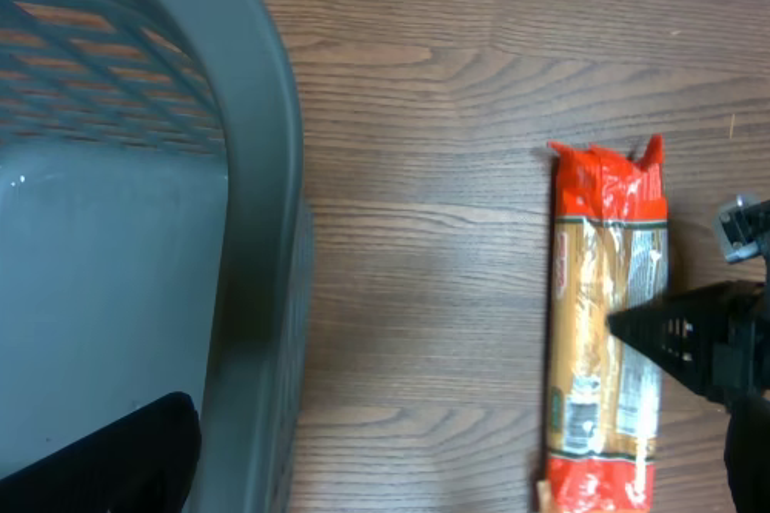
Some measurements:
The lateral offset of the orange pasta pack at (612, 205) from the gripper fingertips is 11.7 centimetres to the right.
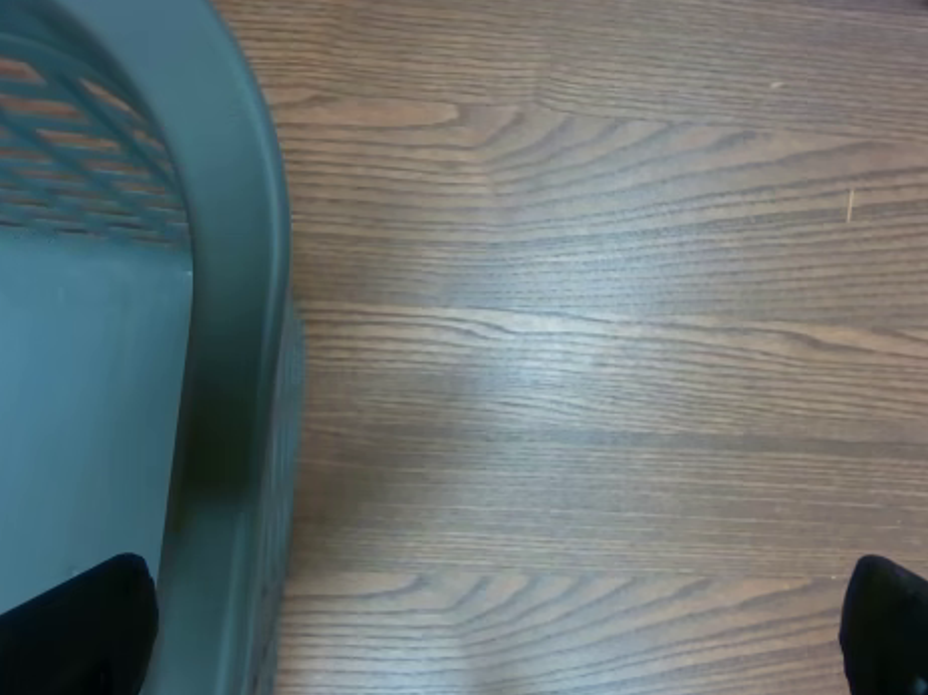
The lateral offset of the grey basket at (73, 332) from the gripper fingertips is 23.0 centimetres to the left.
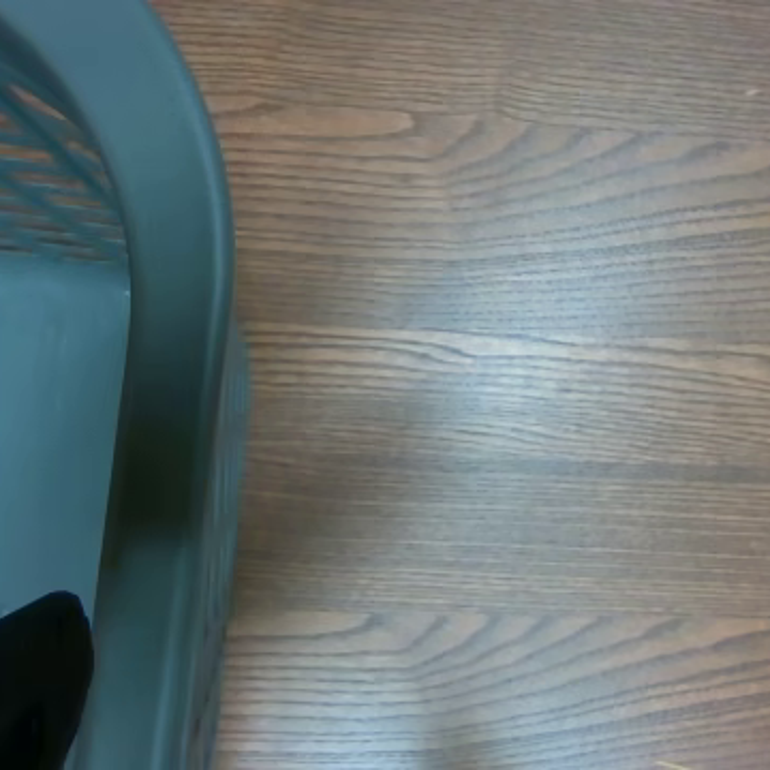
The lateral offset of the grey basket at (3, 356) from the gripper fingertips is 23.0 centimetres to the left.
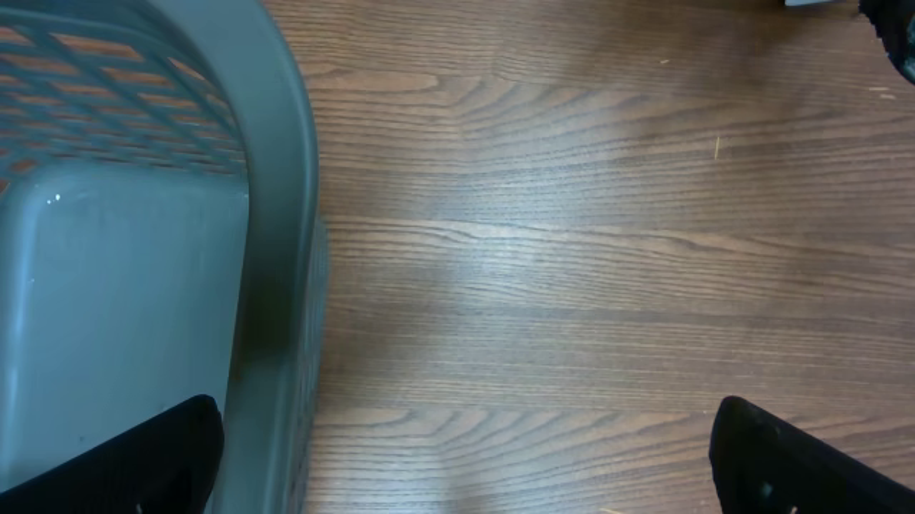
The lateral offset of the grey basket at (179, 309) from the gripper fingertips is 21.9 centimetres to the left.
